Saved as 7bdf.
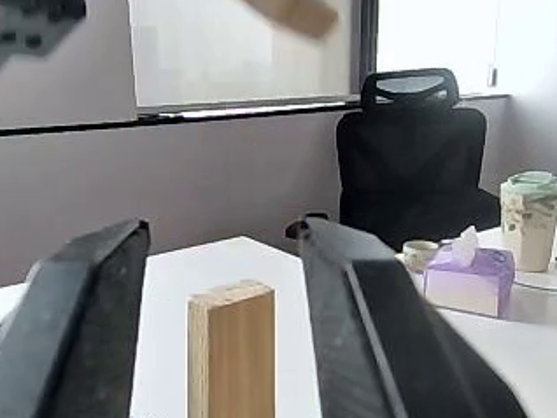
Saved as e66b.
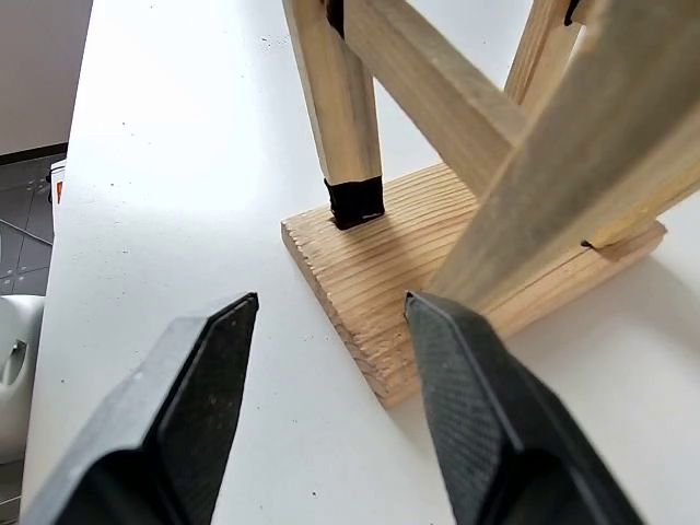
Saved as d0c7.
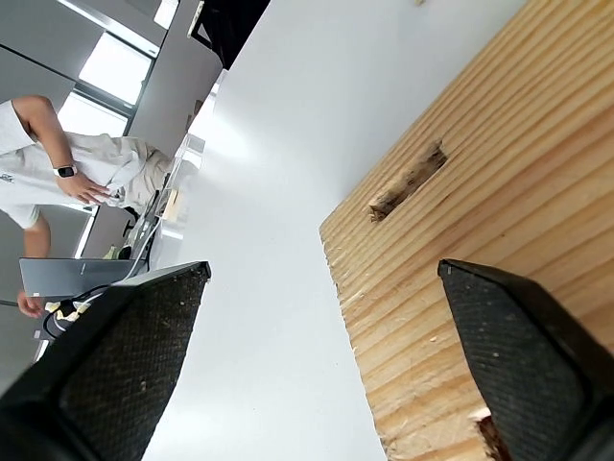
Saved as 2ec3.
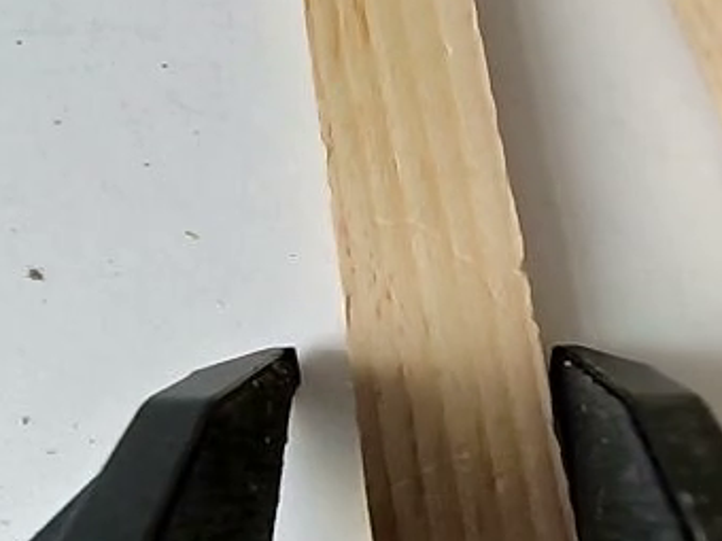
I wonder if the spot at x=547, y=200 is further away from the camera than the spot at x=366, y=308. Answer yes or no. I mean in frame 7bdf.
yes

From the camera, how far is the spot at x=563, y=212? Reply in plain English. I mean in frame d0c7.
The distance from the camera to the spot at x=563, y=212 is 0.082 m.

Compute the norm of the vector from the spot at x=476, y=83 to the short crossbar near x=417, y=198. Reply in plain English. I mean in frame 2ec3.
As the crow flies, the spot at x=476, y=83 to the short crossbar near x=417, y=198 is 0.021 m.

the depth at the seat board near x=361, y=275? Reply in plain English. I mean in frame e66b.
The seat board near x=361, y=275 has a depth from the camera of 0.191 m.

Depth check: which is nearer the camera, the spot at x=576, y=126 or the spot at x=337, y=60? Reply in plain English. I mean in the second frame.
Checking the spot at x=576, y=126 against the spot at x=337, y=60, the one with less depth is the spot at x=576, y=126.

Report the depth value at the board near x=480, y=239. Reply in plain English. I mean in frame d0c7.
The range from the camera to the board near x=480, y=239 is 0.098 m.

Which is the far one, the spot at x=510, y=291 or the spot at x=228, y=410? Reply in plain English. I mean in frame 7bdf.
Of the two, the spot at x=510, y=291 and the spot at x=228, y=410, the farther is the spot at x=510, y=291.

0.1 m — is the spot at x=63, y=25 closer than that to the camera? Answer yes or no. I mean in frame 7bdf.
no

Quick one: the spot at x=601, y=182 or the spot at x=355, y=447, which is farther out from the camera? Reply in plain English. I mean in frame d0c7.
Looking at the spot at x=355, y=447 and the spot at x=601, y=182, the one further back is the spot at x=355, y=447.

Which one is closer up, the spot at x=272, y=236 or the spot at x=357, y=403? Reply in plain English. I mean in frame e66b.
Comparing how far the spot at x=272, y=236 and the spot at x=357, y=403 are from the camera, the nearer is the spot at x=357, y=403.

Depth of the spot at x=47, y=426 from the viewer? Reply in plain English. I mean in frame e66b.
The range from the camera to the spot at x=47, y=426 is 0.168 m.

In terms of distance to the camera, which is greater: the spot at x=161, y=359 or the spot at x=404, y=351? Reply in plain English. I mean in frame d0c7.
When the spot at x=161, y=359 and the spot at x=404, y=351 are compared by camera distance, the farther is the spot at x=404, y=351.

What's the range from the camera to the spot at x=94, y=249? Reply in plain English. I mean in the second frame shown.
The image puts the spot at x=94, y=249 at a depth of 0.226 m.

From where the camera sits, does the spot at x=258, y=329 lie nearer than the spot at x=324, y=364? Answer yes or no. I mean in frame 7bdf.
no

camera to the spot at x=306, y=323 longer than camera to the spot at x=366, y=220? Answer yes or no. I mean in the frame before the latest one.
yes

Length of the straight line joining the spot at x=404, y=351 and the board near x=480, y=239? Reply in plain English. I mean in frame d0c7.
The segment joining the spot at x=404, y=351 and the board near x=480, y=239 has a length of 0.047 m.

